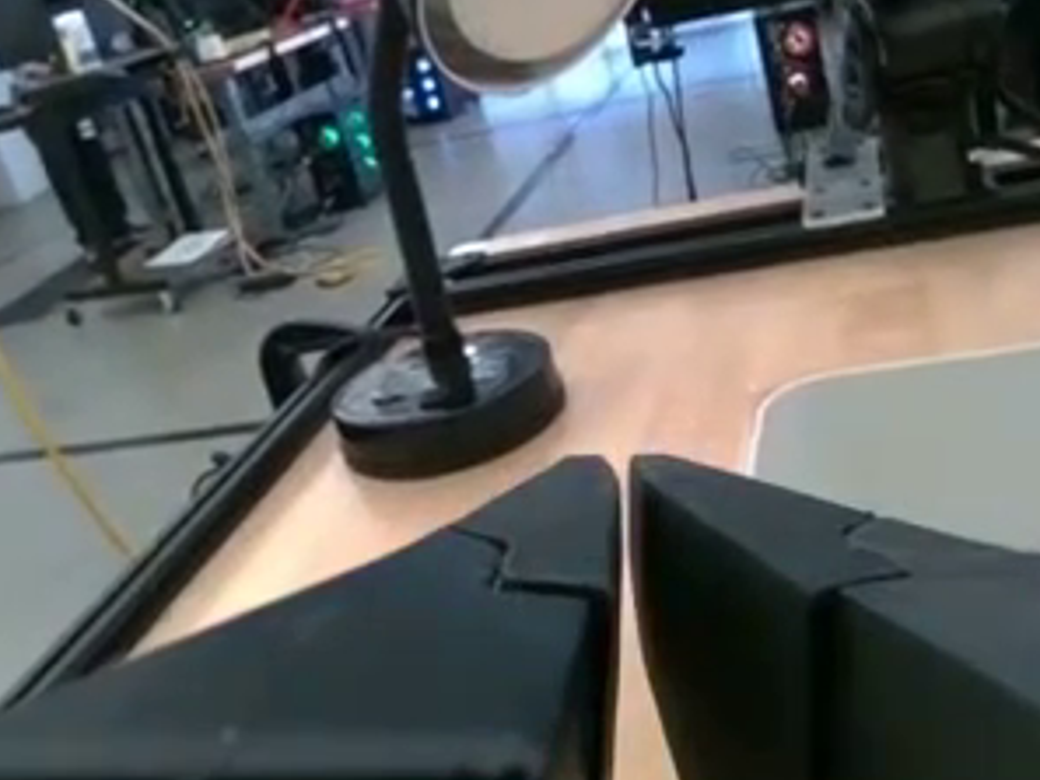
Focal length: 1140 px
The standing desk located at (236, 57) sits 420.7 cm from the camera.
